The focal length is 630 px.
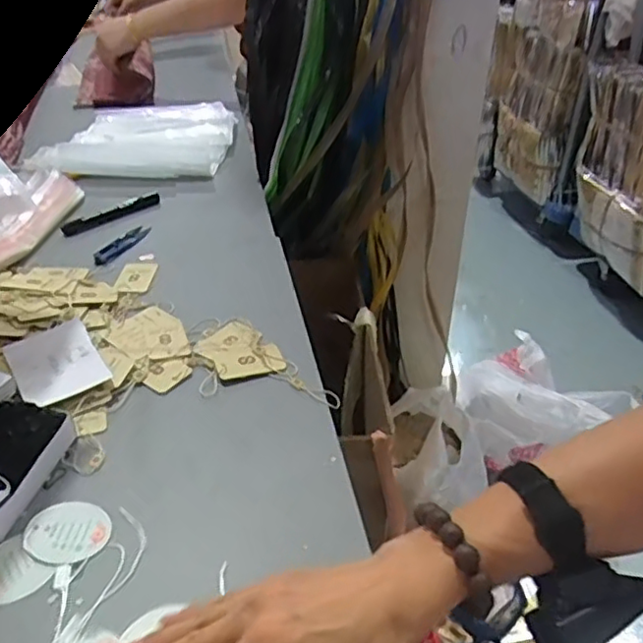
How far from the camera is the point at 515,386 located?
1317 mm

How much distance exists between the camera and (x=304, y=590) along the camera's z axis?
0.352 metres

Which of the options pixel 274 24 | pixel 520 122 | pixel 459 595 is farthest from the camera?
pixel 520 122

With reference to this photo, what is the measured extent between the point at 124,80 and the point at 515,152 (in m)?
1.264

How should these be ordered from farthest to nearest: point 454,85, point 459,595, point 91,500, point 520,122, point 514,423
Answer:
point 520,122 > point 514,423 > point 454,85 > point 91,500 > point 459,595

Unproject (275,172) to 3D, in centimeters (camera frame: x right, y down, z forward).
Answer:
(-6.6, -21.7, 91.2)

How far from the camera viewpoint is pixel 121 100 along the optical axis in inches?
47.31

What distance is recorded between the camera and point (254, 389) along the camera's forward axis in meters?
0.568

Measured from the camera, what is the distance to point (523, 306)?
2.032 m

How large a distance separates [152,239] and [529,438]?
0.788 meters

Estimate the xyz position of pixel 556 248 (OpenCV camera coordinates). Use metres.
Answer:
(0.775, -0.241, 2.064)

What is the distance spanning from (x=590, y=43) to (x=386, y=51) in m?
1.089

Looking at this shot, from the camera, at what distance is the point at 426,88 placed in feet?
3.040

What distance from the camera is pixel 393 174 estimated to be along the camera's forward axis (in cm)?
98.5

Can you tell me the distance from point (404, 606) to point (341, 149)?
721 millimetres

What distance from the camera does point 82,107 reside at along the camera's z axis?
1195 millimetres

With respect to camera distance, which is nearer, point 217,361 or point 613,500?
point 613,500

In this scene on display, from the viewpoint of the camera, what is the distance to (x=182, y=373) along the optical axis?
0.583 metres

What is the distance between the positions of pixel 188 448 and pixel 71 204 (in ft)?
1.614

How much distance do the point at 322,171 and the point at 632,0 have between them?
107.2 cm

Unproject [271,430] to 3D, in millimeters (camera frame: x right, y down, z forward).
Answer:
(-42, 93, 535)

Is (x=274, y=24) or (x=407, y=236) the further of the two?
(x=407, y=236)

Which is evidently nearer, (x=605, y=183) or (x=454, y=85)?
(x=454, y=85)
